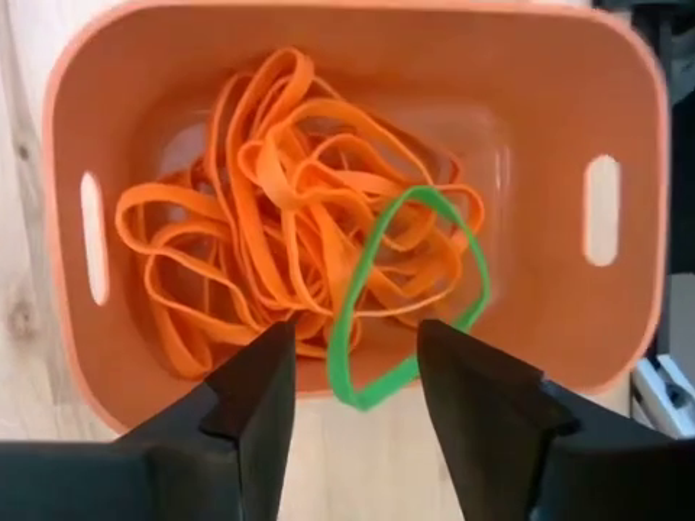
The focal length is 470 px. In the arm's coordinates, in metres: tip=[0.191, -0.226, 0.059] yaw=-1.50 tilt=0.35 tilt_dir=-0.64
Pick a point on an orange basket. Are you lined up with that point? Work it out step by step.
Orange basket: at (633, 311)
Going straight down, the gripper lands at: (328, 325)
Offset right in the picture: about 0.084 m
Offset up in the picture: about 0.004 m
Picture right, in the arm's axes = (cos(yaw), sin(yaw)) = (cos(-1.50), sin(-1.50)) = (0.071, -0.997)
Picture up, in the arm's axes = (-sin(yaw), cos(yaw)) = (0.997, 0.071)
Move = offset right * picture right + offset up * picture up = 0.084 * (0.071, -0.997) + 0.004 * (0.997, 0.071) = (0.010, -0.083) m
New position = tip + move = (0.191, -0.226) + (0.010, -0.083) = (0.201, -0.309) m
Length of the move = sqrt(0.010^2 + (-0.083)^2) = 0.084 m
Lined up (within 0.02 m)? 0.084 >= 0.02, so no
